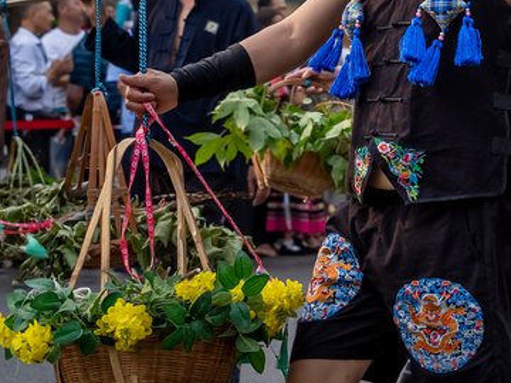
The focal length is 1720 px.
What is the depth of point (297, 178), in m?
7.164
